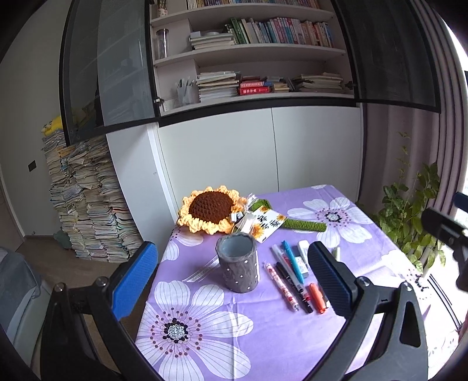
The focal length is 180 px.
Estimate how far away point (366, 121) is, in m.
0.76
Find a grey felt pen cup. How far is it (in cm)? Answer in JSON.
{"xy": [236, 250], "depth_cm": 30.1}
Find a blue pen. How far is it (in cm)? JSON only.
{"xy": [288, 250], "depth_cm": 37.4}
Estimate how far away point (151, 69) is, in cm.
60.4
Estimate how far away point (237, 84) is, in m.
0.72
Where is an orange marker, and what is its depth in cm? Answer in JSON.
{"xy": [316, 294], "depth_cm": 25.7}
